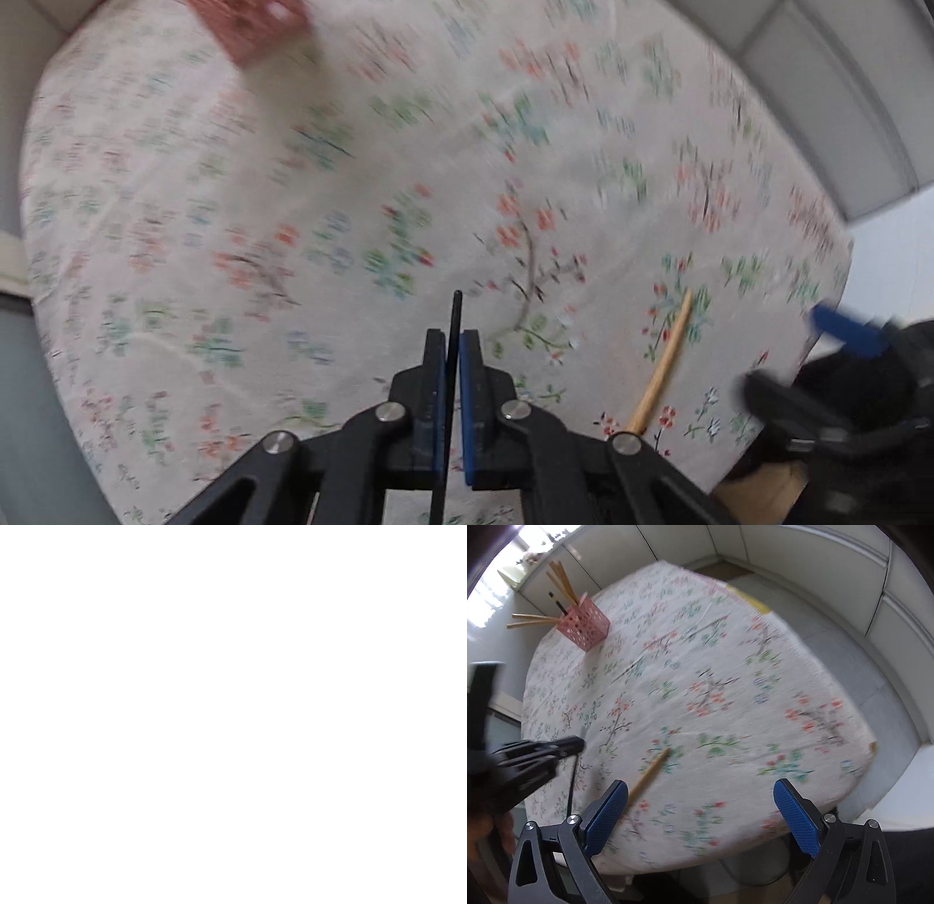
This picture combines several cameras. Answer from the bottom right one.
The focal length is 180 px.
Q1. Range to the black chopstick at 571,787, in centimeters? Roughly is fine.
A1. 20cm.

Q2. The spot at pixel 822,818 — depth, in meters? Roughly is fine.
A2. 0.06m.

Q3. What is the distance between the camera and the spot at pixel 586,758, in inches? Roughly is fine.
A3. 8in.

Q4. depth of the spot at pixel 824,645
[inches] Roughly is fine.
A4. 19in.

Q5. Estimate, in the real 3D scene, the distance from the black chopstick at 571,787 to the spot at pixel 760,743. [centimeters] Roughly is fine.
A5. 25cm.

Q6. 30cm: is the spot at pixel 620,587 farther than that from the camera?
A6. Yes.

